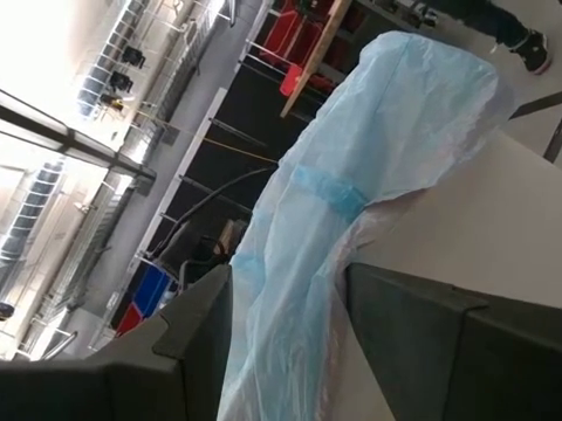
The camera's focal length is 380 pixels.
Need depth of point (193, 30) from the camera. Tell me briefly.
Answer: Close to 4.74 m.
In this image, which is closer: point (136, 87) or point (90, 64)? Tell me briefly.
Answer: point (90, 64)
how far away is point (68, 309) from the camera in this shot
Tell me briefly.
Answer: Roughly 4.64 m.
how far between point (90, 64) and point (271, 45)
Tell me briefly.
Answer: Approximately 1.97 m.
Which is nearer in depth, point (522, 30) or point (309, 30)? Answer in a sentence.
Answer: Point (522, 30) is the nearer one.
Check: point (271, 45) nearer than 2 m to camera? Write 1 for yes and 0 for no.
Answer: 0
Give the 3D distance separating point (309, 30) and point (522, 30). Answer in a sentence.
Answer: My estimate is 2.45 m.
